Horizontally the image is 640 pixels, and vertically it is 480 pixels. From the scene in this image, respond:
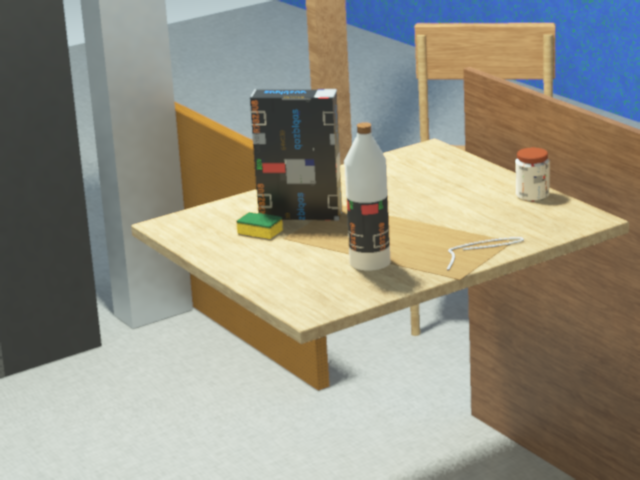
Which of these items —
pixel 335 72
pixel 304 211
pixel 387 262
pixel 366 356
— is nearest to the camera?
pixel 387 262

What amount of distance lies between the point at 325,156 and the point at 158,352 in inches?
60.86

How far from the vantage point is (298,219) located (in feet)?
13.34

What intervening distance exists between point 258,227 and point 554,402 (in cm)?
103.5

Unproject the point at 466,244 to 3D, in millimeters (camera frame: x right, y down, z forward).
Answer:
(317, 10, 3879)

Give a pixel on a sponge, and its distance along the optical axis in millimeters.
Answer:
(259,225), 3975 millimeters

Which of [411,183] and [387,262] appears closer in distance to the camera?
[387,262]

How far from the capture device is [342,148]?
598.4 centimetres

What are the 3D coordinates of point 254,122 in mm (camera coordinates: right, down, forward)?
(-146, -262, 3989)

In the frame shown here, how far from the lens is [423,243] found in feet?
12.82

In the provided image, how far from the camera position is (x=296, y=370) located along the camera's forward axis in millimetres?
5155

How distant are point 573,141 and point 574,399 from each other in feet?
2.25

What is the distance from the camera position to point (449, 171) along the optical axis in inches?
169.41

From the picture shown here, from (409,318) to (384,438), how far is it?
740 mm

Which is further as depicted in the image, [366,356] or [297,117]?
[366,356]

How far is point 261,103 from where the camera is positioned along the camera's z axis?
3968mm

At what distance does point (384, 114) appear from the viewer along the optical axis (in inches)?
284.90

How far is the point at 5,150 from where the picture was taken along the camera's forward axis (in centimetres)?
503.5
